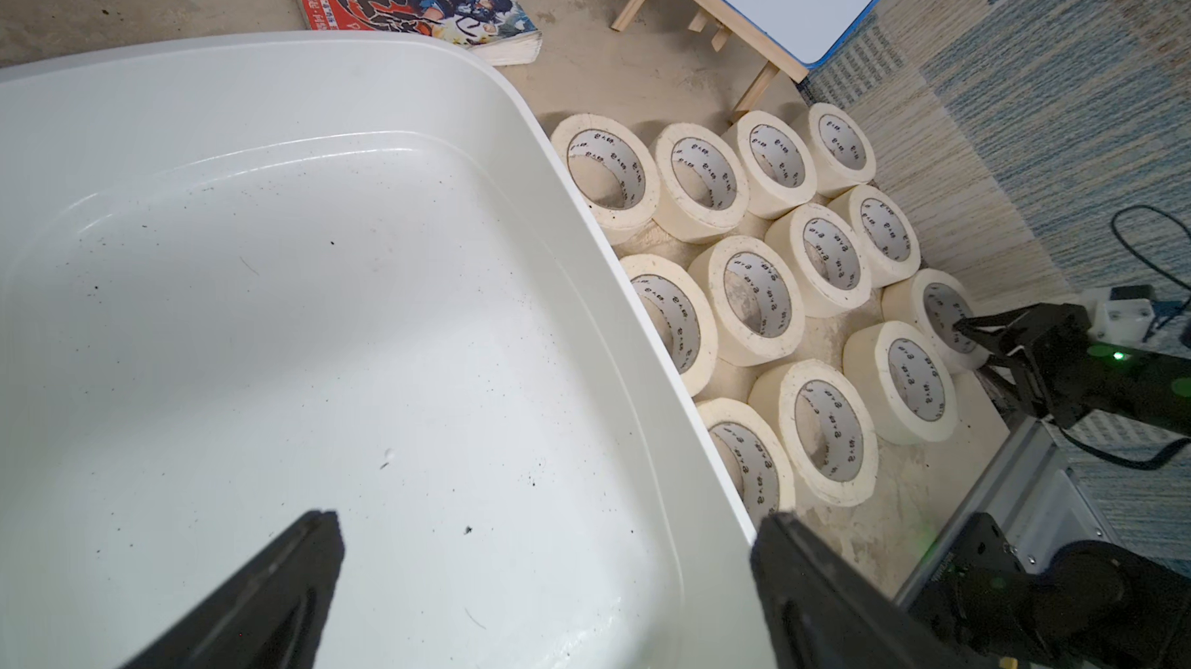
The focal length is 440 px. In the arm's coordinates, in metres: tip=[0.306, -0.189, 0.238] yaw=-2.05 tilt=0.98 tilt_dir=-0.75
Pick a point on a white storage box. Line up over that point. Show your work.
White storage box: at (284, 244)
Going straight down, the gripper lands at: (430, 522)
Gap right in the picture ≈ -0.115 m
Gap up in the picture ≈ 0.159 m
Picture right, in the arm's axes = (cos(yaw), sin(yaw)) = (cos(-2.05), sin(-2.05)) = (-0.461, -0.887)
Picture up, in the arm's axes = (-sin(yaw), cos(yaw)) = (0.887, -0.461)
Move = gap right × picture right + gap up × picture up = -0.115 × (-0.461, -0.887) + 0.159 × (0.887, -0.461) = (0.194, 0.029) m
Target = tip + move = (0.306, -0.189) + (0.194, 0.029) = (0.500, -0.160) m
Distance to move = √(0.194² + 0.029²) = 0.196 m
Lined up already (within 0.02 m)? 0.196 ≥ 0.02, so no
